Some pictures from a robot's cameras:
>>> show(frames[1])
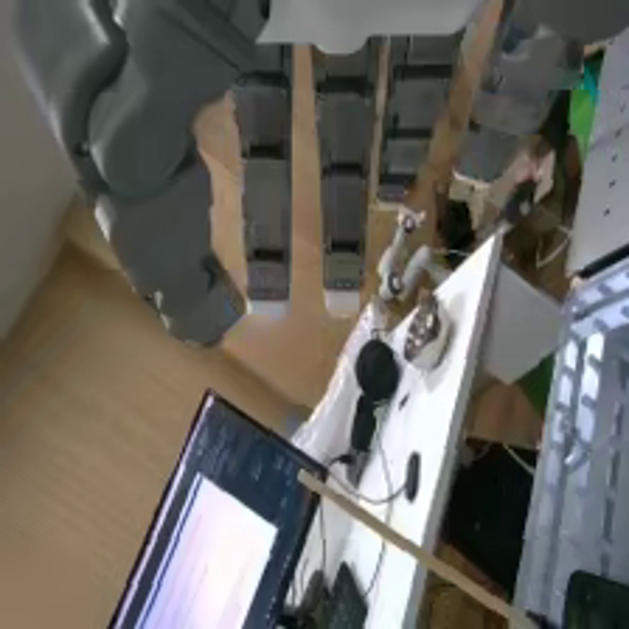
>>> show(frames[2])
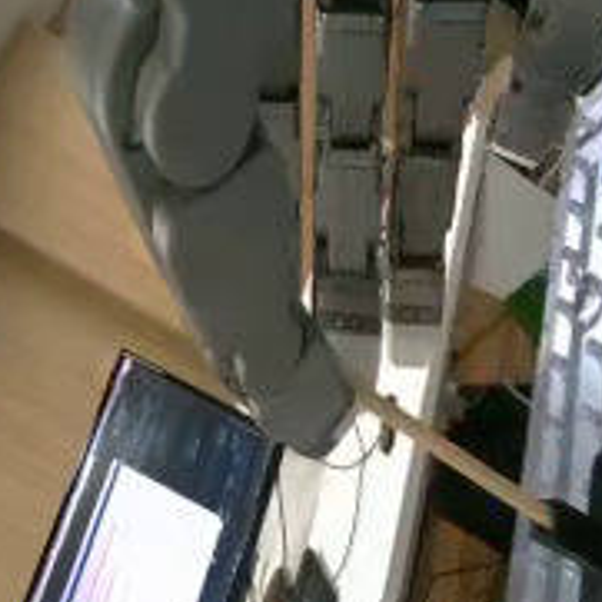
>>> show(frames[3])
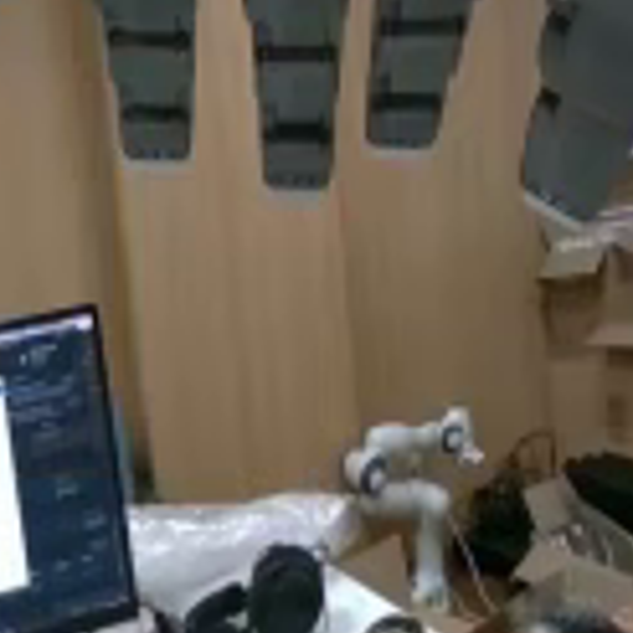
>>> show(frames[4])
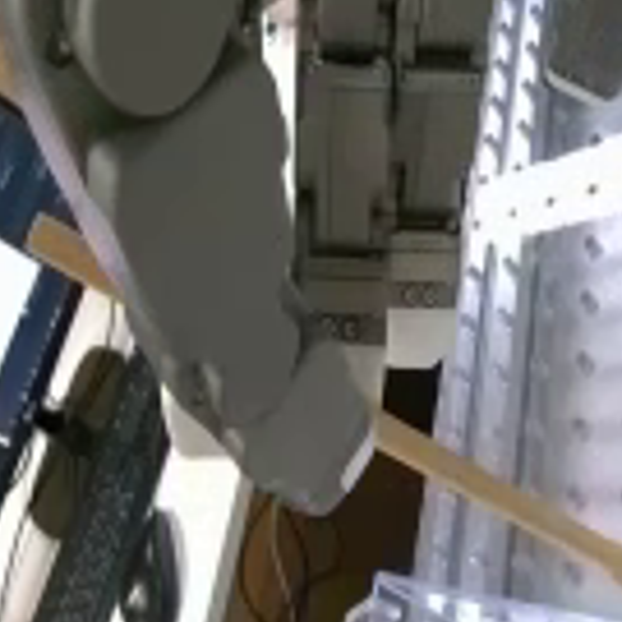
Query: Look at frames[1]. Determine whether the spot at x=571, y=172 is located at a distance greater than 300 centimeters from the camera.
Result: nope
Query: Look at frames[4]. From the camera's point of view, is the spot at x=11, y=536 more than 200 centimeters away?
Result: nope
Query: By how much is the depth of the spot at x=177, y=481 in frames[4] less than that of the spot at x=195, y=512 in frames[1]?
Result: 17.9 centimeters
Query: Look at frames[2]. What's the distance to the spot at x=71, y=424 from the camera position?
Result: 242.3 centimeters
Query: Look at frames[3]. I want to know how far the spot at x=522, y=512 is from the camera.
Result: 299.8 centimeters
